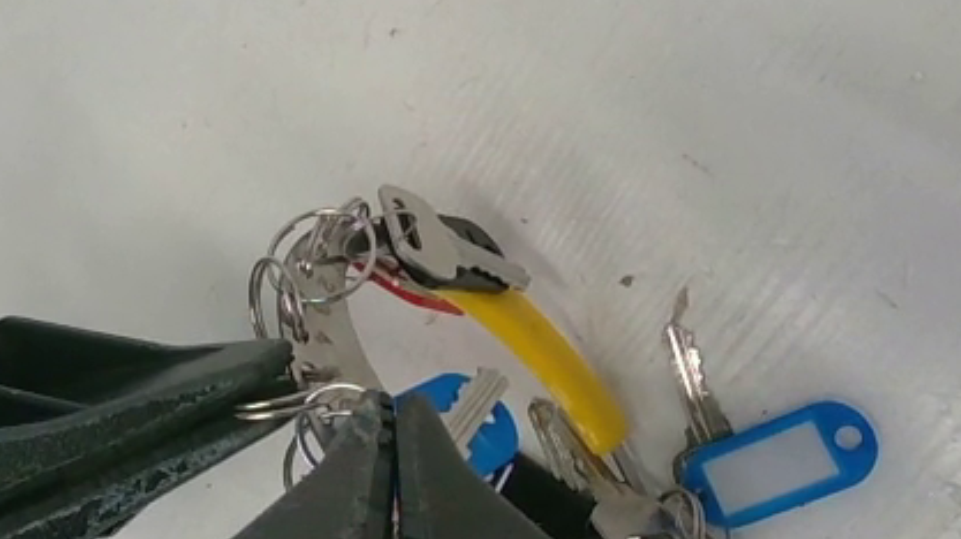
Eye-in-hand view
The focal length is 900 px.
What is the longest measurement of the blue tag at [814, 450] (cm)? Roughly is fine. Number only.
=> 5
Hey, how wide's the blue tag at [814, 450] (cm)? Roughly is fine. Number only.
=> 2
What's the z-distance of the blue tag at [814, 450] from the camera (cm)? Roughly is fine. Number only.
=> 22
